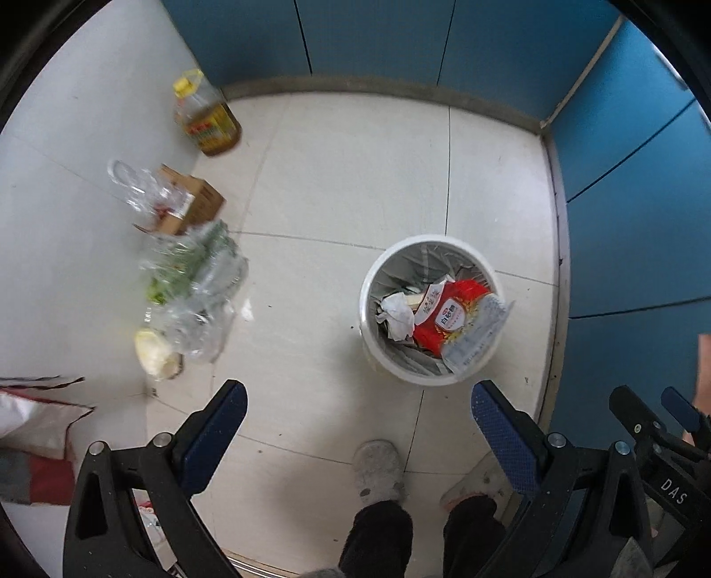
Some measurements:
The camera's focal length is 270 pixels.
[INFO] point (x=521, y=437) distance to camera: 6.7 centimeters.
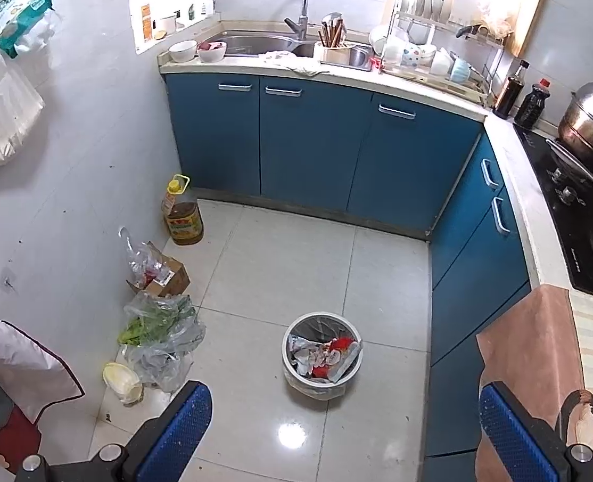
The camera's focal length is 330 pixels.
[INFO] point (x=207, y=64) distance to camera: 107.9 centimeters.
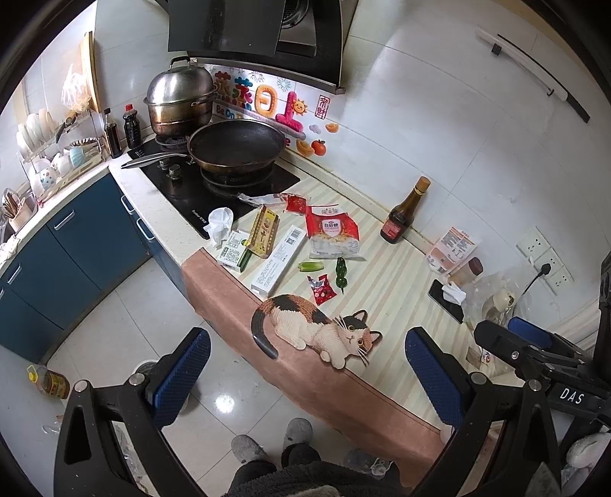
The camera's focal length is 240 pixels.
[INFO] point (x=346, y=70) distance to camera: 50.7 centimeters.
